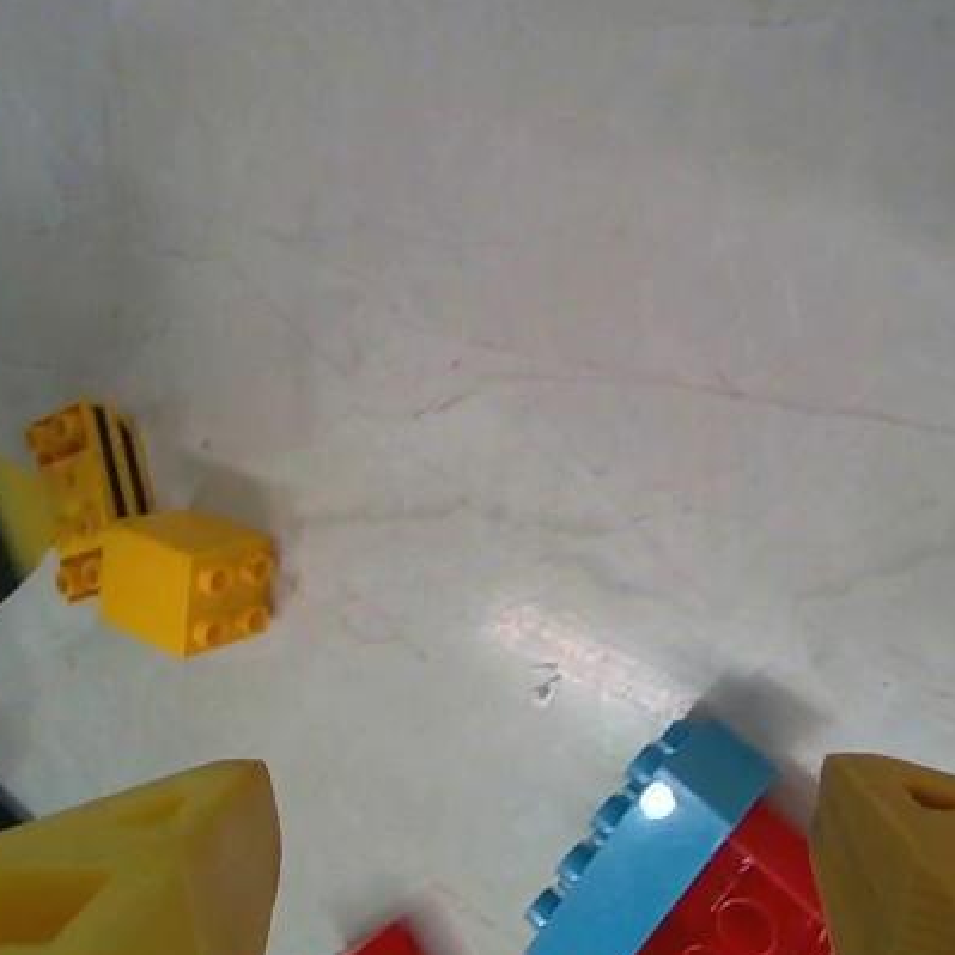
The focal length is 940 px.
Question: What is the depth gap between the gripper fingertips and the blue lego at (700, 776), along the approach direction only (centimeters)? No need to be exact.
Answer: Still 8 centimeters.

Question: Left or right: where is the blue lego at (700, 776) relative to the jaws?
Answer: My answer: right.

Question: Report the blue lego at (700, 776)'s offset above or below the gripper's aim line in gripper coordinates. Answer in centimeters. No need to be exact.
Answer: Shift 8 centimeters down.

